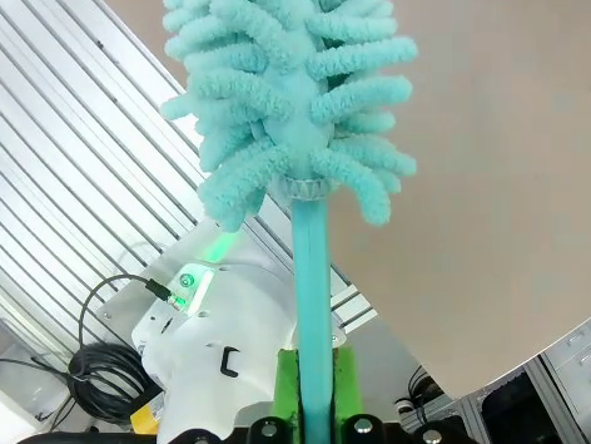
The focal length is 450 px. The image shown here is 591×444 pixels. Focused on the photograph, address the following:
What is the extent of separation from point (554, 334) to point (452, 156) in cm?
23.7

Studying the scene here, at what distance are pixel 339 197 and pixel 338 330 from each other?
0.867 feet

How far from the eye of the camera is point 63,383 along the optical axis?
2.010 feet

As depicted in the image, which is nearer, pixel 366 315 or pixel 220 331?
pixel 220 331

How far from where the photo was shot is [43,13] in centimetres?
40.4

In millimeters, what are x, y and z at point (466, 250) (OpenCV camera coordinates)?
(146, 23, 366)

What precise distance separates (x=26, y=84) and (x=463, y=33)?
45.0 cm

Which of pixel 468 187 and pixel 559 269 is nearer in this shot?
pixel 468 187

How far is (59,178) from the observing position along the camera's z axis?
48.6cm

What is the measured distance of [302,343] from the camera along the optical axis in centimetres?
11.8

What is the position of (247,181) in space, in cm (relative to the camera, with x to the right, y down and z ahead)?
(-1.1, -0.9, 10.2)

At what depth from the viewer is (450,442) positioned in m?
0.09

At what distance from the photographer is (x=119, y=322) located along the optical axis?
21.97 inches

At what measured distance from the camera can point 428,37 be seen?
294 mm

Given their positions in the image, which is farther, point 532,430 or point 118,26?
point 532,430

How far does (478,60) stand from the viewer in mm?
300

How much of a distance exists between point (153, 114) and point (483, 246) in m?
0.35

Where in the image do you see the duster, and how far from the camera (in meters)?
(288, 97), 0.100 meters
